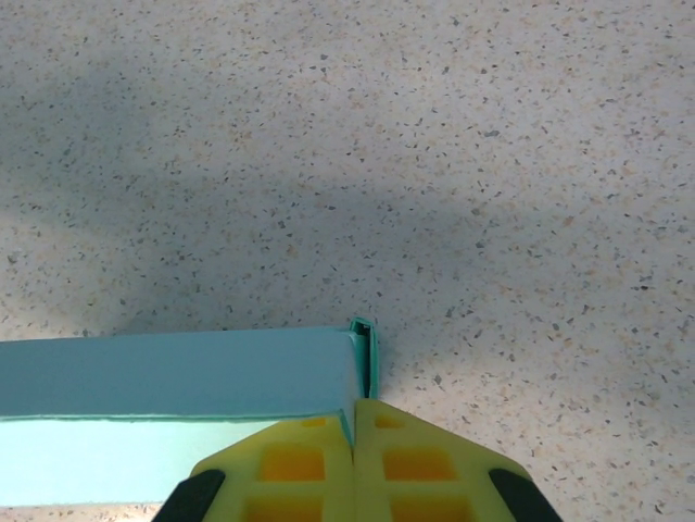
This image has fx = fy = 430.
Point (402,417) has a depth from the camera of 81 mm.
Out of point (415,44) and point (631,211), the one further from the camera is point (415,44).
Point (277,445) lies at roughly 72 mm from the camera.
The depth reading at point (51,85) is 281 mm.
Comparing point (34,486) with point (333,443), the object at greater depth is point (34,486).
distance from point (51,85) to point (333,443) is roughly 324 mm
